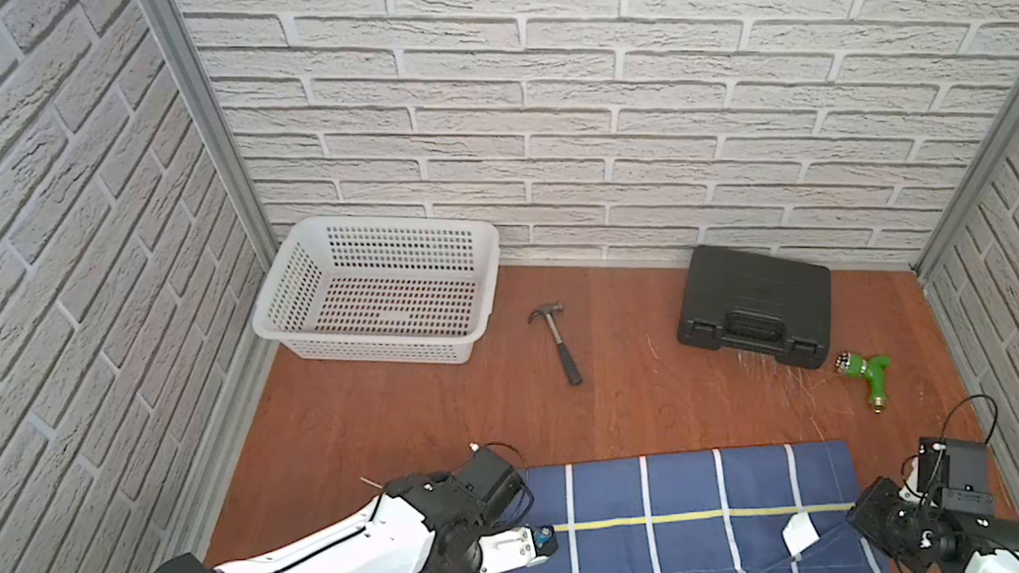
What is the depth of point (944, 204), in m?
1.16
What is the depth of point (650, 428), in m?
1.02
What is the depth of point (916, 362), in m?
1.11
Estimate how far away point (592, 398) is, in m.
1.06
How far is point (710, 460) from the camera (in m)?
0.96
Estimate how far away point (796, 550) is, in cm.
84.9
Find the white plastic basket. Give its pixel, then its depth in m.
(344, 287), 1.190 m
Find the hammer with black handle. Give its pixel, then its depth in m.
(549, 311), 1.150 m
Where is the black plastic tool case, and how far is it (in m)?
(780, 306), 1.101 m
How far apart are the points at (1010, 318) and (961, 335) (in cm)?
14.6
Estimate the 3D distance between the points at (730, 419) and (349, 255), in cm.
69.9
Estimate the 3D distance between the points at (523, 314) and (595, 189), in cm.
24.3
